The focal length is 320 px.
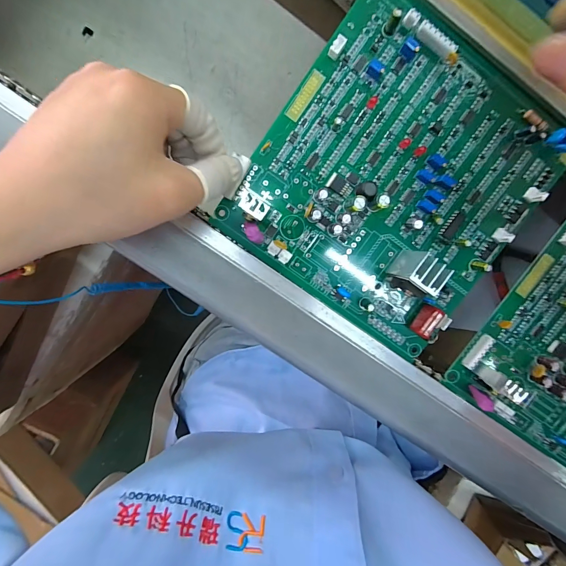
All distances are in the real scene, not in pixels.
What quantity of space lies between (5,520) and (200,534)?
114 mm

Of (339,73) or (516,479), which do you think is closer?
(339,73)

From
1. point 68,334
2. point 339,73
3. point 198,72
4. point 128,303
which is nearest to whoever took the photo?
point 339,73

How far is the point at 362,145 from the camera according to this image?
20.9cm

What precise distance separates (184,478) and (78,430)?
749 millimetres

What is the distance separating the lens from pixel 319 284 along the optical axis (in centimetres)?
22.4

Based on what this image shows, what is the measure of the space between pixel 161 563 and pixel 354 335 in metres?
0.160

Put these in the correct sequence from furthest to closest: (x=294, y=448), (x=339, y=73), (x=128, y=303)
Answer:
1. (x=128, y=303)
2. (x=294, y=448)
3. (x=339, y=73)

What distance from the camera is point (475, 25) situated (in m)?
0.200

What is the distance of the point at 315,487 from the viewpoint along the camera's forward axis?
0.685ft

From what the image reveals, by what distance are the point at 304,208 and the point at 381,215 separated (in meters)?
0.054

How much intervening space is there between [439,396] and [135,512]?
0.199 m

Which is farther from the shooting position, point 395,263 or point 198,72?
point 198,72

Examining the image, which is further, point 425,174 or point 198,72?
point 198,72

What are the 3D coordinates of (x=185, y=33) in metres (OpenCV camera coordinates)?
(-0.089, -0.230, 0.289)

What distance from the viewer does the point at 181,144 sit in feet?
0.603

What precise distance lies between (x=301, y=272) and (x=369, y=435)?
8.17 inches

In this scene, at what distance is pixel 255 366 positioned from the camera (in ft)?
1.218

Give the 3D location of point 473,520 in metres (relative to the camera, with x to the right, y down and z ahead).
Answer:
(0.306, 0.380, 0.519)

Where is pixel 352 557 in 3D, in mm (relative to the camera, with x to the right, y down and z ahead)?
(38, 151, 179)

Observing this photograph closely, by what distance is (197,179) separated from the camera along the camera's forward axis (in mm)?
160

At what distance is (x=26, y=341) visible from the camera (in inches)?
16.23

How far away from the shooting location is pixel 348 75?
0.203 metres
